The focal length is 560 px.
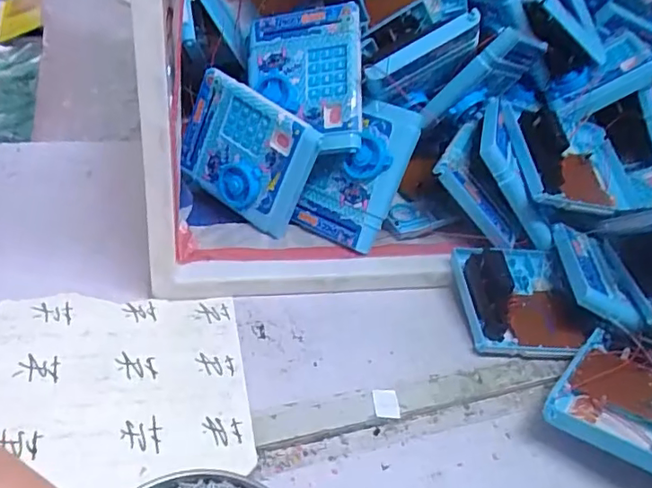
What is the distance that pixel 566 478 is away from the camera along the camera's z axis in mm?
438

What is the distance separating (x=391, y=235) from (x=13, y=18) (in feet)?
7.324

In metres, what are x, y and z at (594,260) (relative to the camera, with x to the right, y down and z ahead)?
(0.286, 0.018, 0.592)

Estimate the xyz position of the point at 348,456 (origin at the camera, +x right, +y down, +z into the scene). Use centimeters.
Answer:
(1.7, 16.3, 42.8)

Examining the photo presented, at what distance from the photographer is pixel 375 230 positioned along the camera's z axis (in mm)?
624

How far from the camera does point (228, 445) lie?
0.414 m

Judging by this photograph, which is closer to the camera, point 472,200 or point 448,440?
point 448,440

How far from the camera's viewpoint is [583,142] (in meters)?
0.689

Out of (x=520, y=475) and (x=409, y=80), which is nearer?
(x=520, y=475)

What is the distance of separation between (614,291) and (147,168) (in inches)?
18.01

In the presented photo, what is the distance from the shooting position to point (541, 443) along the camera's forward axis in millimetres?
462

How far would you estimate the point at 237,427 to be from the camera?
428mm

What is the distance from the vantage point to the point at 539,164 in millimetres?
618

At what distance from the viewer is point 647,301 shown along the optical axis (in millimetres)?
530

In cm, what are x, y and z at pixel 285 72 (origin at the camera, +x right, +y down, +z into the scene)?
(-4.6, -19.3, 62.6)

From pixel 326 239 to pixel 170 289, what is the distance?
18.5 centimetres

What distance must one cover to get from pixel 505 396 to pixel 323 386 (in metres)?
0.164

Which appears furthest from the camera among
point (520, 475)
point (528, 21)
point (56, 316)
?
point (528, 21)

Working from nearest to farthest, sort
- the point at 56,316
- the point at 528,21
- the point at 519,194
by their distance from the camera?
the point at 56,316
the point at 519,194
the point at 528,21

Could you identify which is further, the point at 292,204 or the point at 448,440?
the point at 292,204

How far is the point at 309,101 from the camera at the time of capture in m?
0.610

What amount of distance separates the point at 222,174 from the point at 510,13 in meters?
0.413

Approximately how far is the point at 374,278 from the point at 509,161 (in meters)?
0.196
